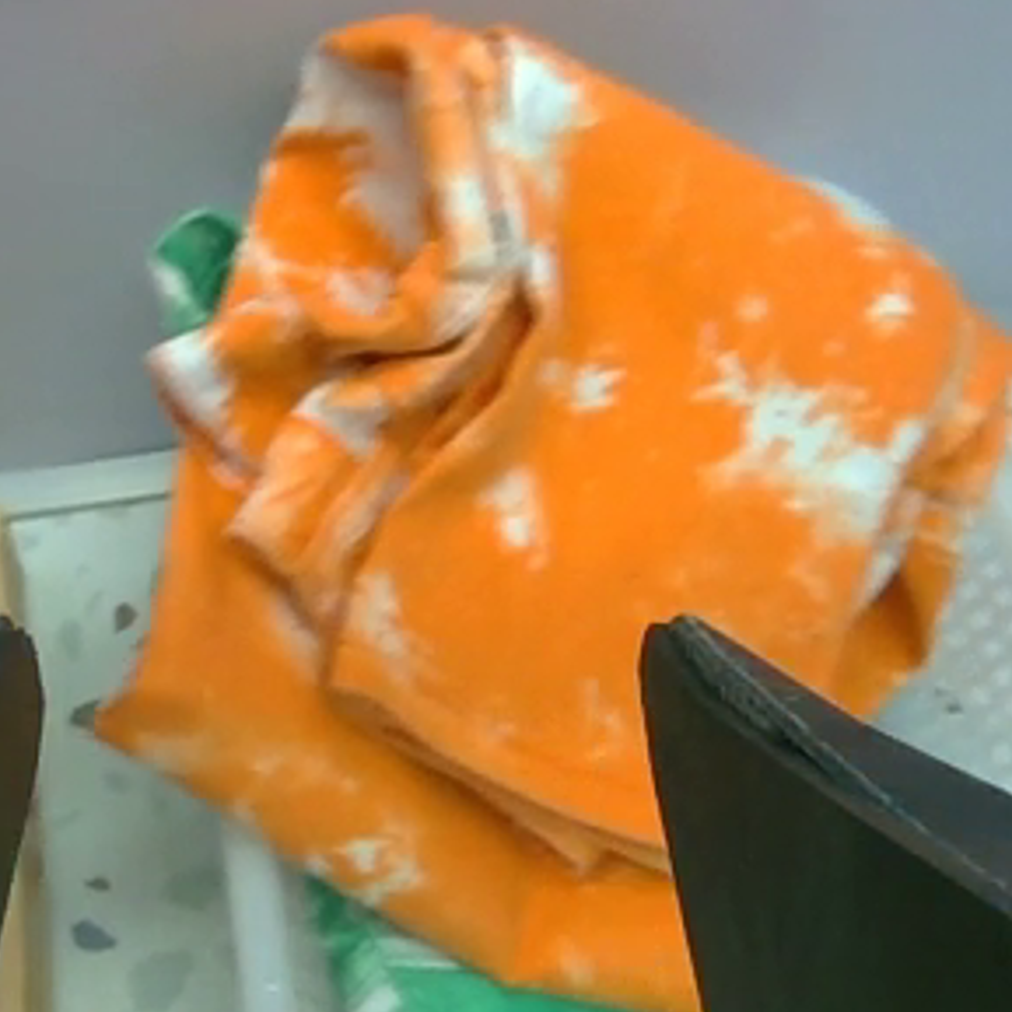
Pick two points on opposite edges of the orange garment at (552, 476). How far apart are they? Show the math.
True size ≈ 25.1 cm
Endpoints: (337, 884), (726, 148)
Size in the image = √((726 - 337)² + (884 - 148)²) = 832 px
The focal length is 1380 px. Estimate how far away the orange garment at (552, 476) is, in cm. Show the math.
Depth = focal length · true size / size in the image = 1380 · 25.1 / 832 = 41.6 cm
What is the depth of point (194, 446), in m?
0.390
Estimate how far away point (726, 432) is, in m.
0.421
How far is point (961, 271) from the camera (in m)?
0.599
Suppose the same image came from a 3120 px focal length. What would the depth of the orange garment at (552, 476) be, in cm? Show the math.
Depth = focal length · true size / size in the image = 3120 · 25.1 / 832 = 94.1 cm
